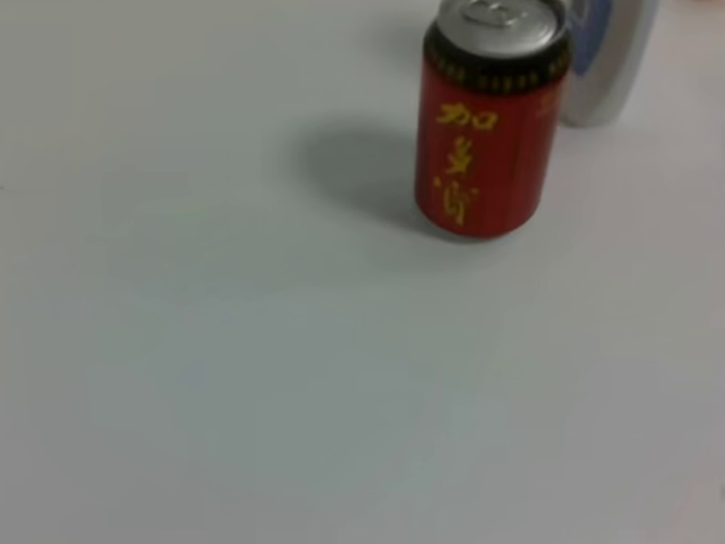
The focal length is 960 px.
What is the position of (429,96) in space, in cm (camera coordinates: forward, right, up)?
(43.7, 3.0, 7.9)

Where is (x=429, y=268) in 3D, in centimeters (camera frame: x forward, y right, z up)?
(47.6, 3.3, 0.2)

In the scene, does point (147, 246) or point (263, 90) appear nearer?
point (147, 246)

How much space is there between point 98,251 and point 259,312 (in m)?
0.09

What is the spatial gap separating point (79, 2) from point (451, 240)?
30.9 cm

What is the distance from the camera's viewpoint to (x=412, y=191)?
0.51 metres

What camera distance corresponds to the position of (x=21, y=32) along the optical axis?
0.60 metres

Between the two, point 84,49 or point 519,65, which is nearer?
point 519,65

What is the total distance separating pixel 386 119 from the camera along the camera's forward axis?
0.55 m

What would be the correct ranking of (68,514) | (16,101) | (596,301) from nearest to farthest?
(68,514) < (596,301) < (16,101)

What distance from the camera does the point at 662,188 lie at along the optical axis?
514 mm

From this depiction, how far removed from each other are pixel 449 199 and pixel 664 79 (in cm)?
18.2

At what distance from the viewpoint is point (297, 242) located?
487 millimetres

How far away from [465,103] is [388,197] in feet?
0.32

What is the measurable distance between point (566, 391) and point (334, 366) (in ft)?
0.34

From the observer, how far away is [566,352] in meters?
0.44

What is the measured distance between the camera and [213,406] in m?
0.42

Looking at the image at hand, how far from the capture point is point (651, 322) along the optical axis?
45.4cm

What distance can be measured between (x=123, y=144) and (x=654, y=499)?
330 millimetres

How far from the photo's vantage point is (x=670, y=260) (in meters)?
0.48

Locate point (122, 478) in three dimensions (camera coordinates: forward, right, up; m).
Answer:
(0.397, -0.101, -0.087)

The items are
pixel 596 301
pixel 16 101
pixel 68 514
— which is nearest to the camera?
pixel 68 514
